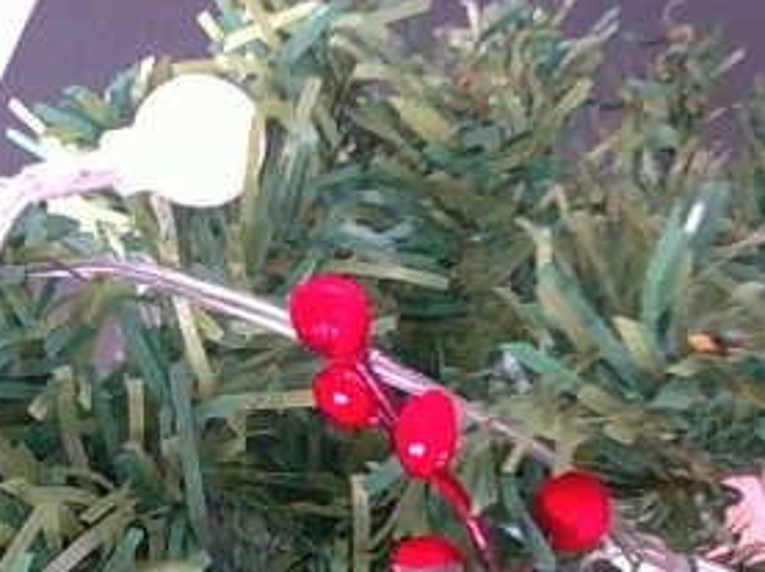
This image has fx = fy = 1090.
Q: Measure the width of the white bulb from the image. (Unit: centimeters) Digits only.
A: 1.4
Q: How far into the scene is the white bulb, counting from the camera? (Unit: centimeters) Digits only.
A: 12.5
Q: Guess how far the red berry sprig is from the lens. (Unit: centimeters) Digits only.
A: 10.5
